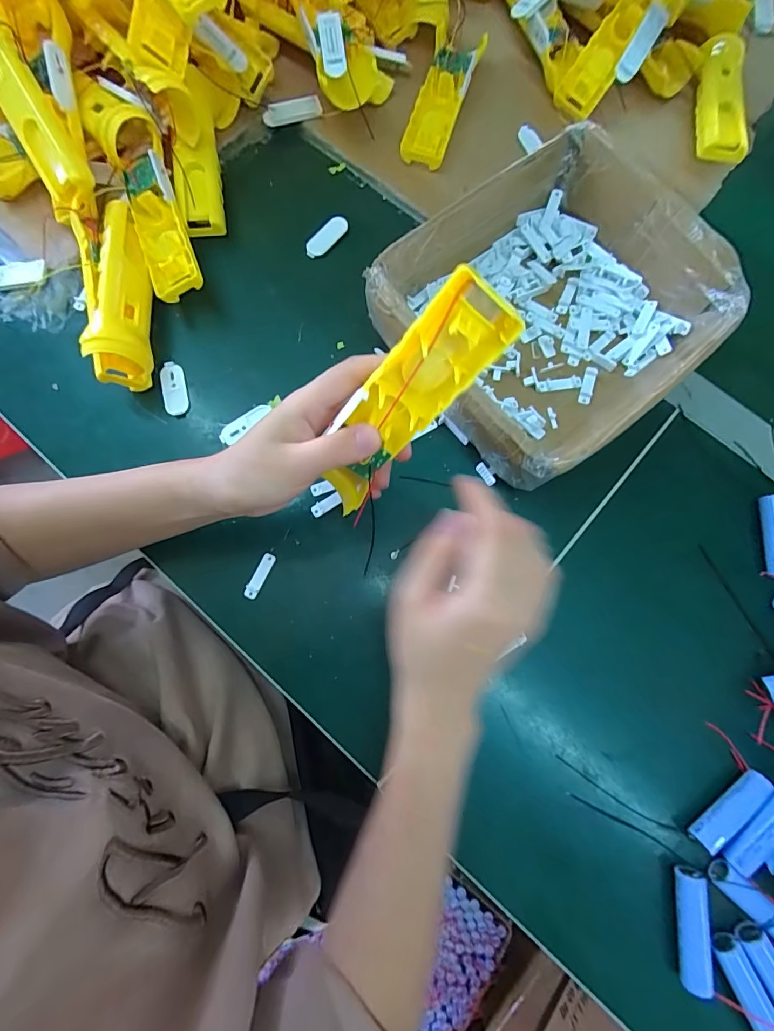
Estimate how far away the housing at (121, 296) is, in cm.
36.8
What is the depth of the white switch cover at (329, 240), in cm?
41.7
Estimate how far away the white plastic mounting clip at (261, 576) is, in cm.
34.6
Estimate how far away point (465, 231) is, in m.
0.310
